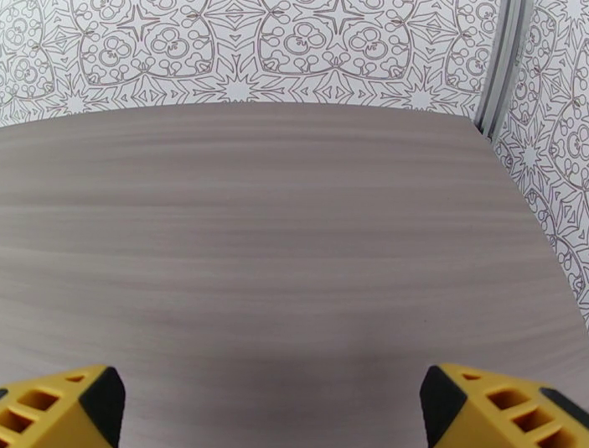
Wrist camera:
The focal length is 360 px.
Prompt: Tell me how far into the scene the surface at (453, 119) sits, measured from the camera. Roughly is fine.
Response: around 403 mm

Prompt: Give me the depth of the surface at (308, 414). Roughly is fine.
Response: around 166 mm

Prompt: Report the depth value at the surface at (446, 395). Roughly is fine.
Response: around 80 mm

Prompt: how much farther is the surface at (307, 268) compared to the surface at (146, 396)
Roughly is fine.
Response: around 70 mm

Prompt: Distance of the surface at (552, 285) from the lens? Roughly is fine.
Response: around 222 mm

